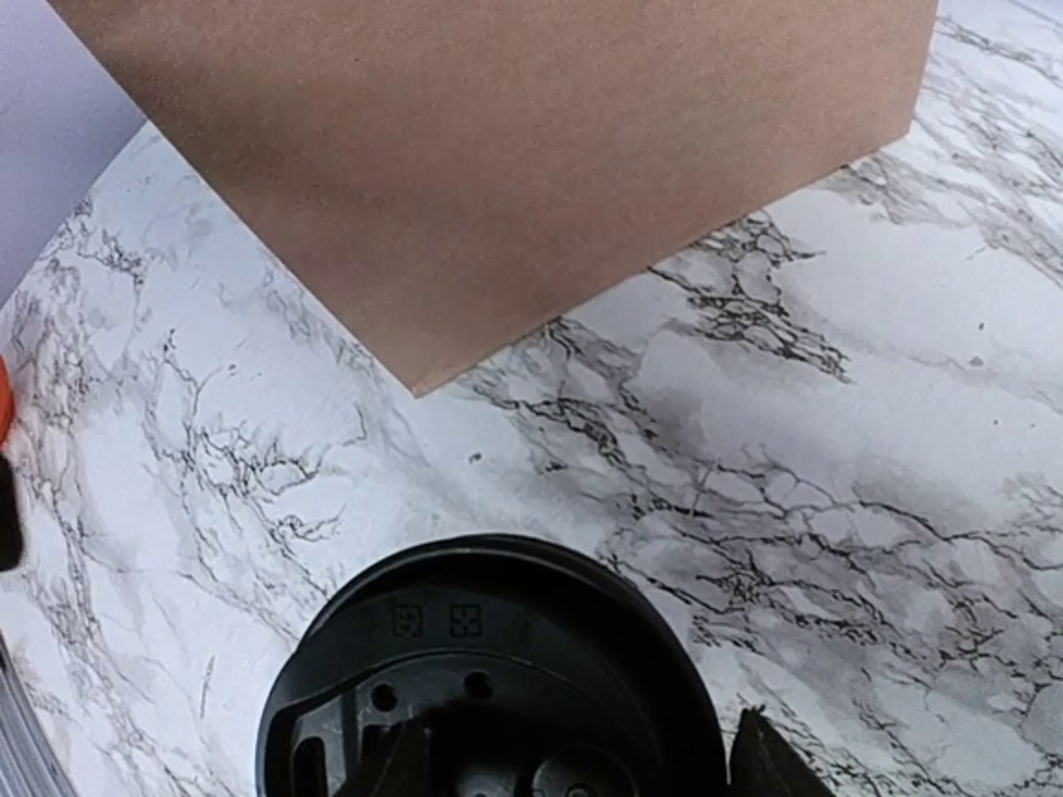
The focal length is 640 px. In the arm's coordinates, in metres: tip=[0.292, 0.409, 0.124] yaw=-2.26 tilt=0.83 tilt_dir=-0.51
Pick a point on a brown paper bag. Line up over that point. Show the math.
Brown paper bag: pixel (467, 162)
Spot straight below the gripper: (579, 753)
Offset right in the image ≈ -0.036 m
Offset up in the image ≈ 0.153 m
Image right, in the arm's axes = (cos(yaw), sin(yaw)) = (cos(-2.26), sin(-2.26)) = (-0.636, -0.772)
Image up, in the arm's axes = (-sin(yaw), cos(yaw)) = (0.772, -0.636)
Move = offset right × image right + offset up × image up = -0.036 × (-0.636, -0.772) + 0.153 × (0.772, -0.636) = (0.141, -0.070) m
Goal = tip + move = (0.292, 0.409) + (0.141, -0.070) = (0.433, 0.339) m
Distance to move = √(0.141² + (-0.070)²) = 0.157 m
Lined up before the move (within 0.02 m)? 0.157 ≥ 0.02, so no
